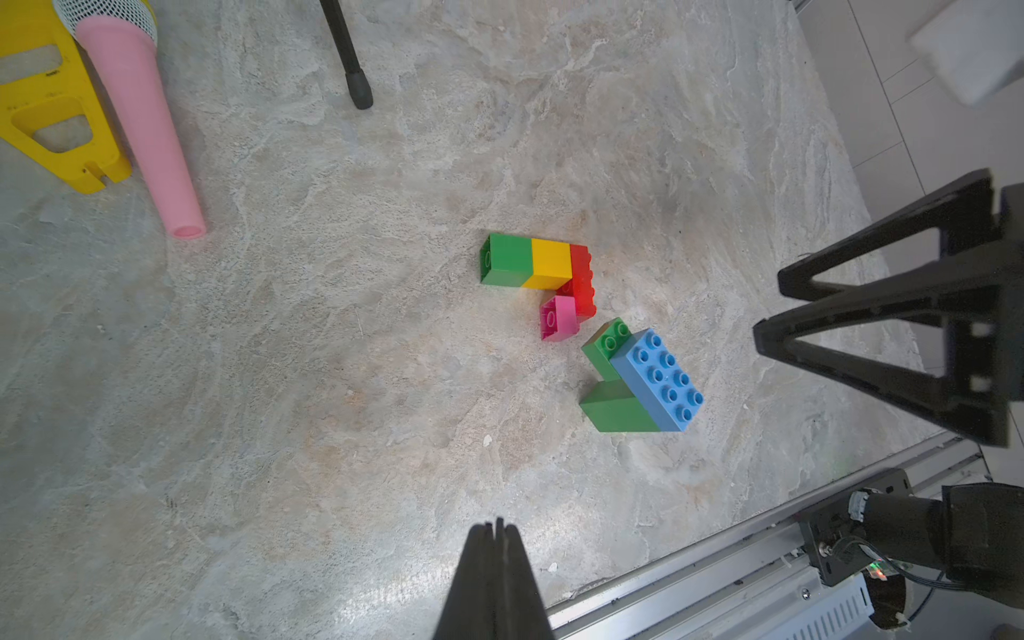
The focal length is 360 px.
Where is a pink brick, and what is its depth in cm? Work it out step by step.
Pixel: (559, 317)
Edge pixels: (558, 294), (561, 340)
Span in pixels = √((561 - 558)² + (340 - 294)²) = 46 px
Real span ≈ 3.7 cm
Distance from the camera = focal length · real span / span in pixels = 360 · 3.7 / 46 = 29.0 cm
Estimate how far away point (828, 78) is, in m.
0.61
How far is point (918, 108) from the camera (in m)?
0.53
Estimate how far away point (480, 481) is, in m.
0.28
